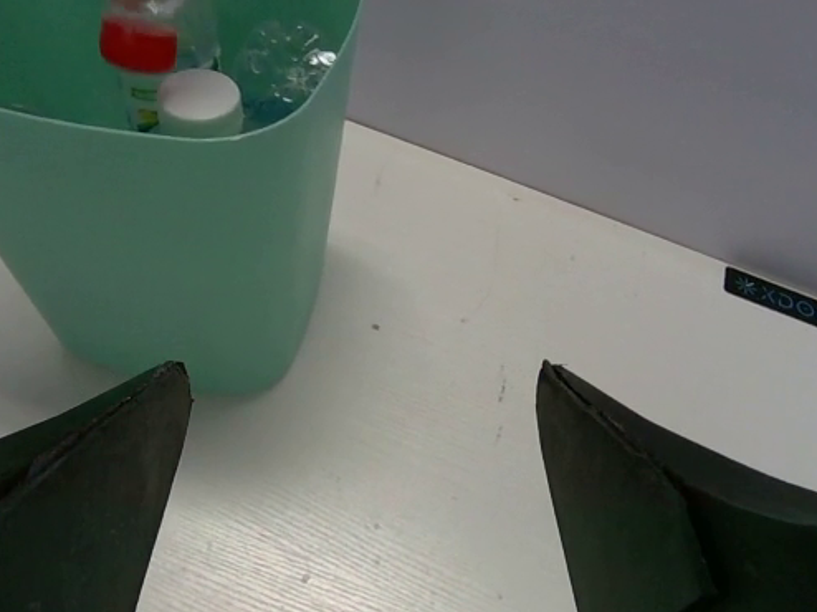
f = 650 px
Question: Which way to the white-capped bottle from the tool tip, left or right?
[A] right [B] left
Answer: B

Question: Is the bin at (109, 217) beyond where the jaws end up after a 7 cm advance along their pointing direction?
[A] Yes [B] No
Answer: A

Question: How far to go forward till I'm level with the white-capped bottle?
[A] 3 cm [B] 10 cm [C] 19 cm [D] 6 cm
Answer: C

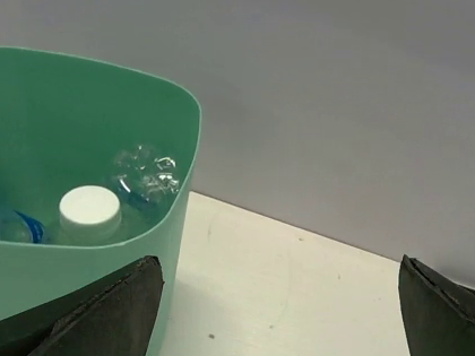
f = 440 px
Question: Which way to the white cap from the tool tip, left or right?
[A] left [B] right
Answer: A

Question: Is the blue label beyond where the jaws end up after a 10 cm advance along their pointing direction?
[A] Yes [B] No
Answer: A

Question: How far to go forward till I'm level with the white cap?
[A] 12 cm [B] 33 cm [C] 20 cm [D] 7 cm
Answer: A

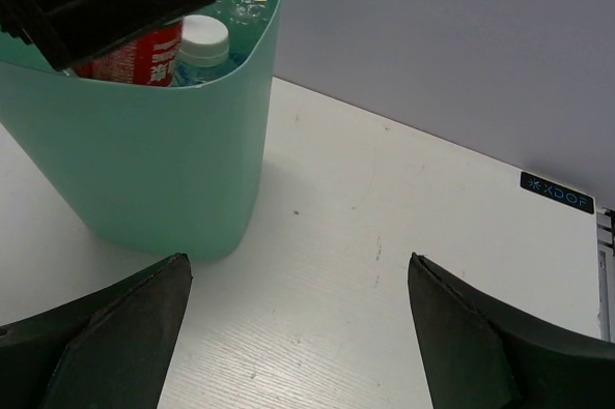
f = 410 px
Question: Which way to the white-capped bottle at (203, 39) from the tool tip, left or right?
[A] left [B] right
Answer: A

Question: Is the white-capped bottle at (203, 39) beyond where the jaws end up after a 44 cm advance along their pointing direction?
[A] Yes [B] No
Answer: B

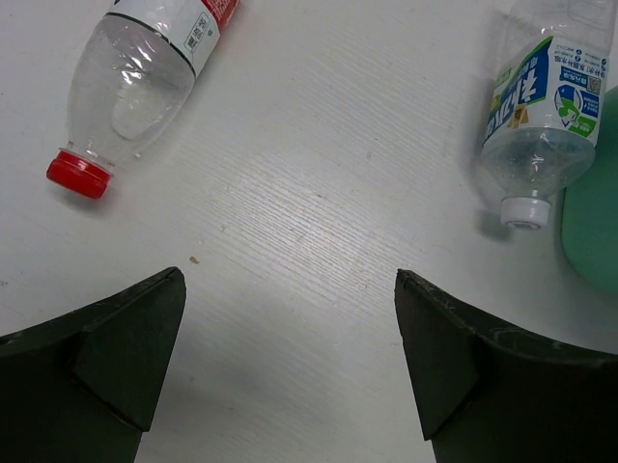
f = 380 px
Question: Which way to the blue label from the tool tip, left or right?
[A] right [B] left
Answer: A

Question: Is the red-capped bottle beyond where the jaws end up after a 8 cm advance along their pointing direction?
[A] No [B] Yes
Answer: B

